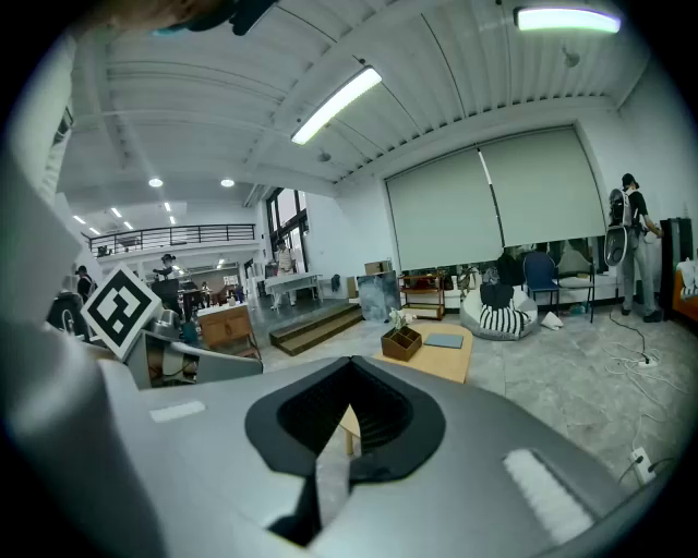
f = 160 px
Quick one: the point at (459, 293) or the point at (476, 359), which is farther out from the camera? The point at (459, 293).
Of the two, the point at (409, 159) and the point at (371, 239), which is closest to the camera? The point at (409, 159).
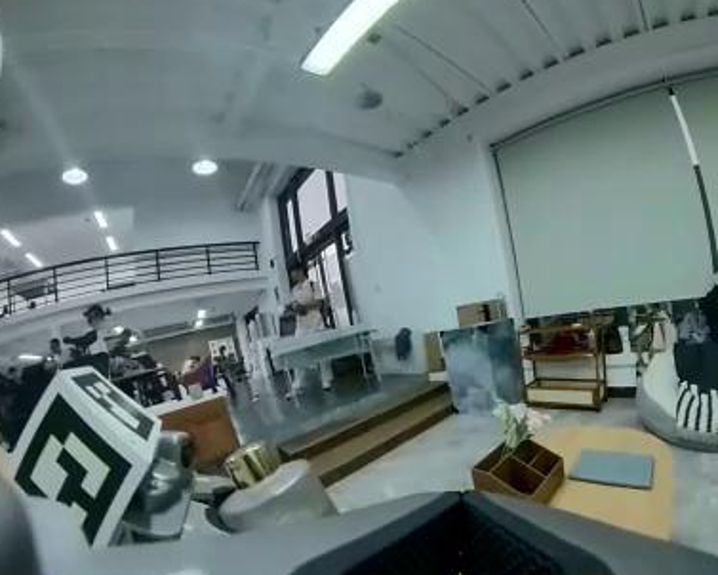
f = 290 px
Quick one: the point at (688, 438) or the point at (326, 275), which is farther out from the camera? The point at (326, 275).
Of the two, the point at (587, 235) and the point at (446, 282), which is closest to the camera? The point at (587, 235).
